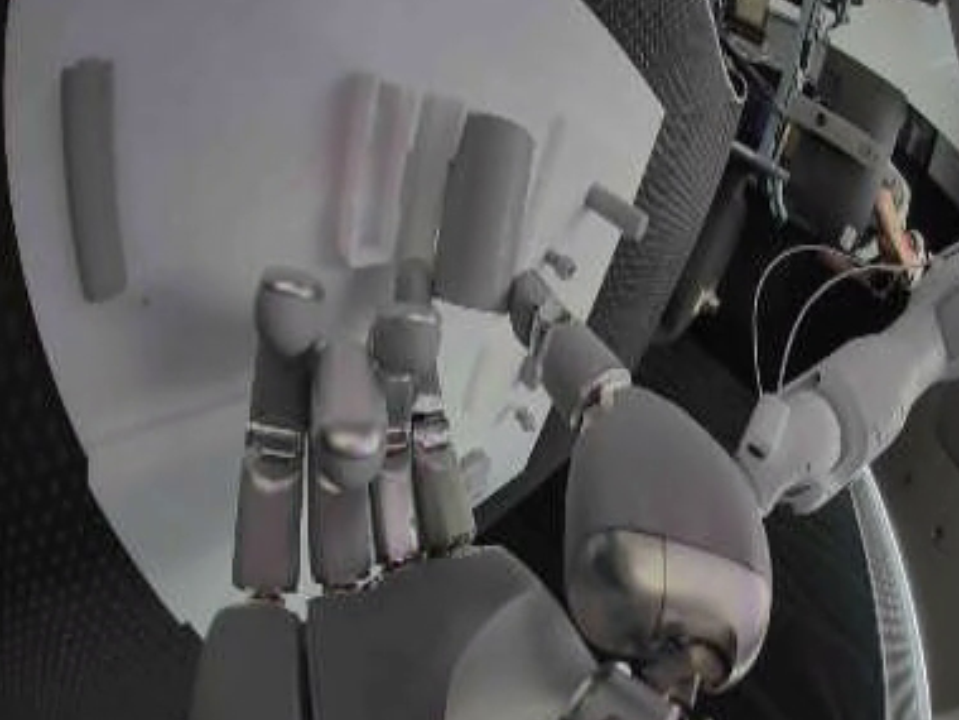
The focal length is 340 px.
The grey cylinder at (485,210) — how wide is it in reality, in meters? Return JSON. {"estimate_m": 0.030}
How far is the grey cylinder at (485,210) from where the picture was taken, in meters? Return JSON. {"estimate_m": 0.118}
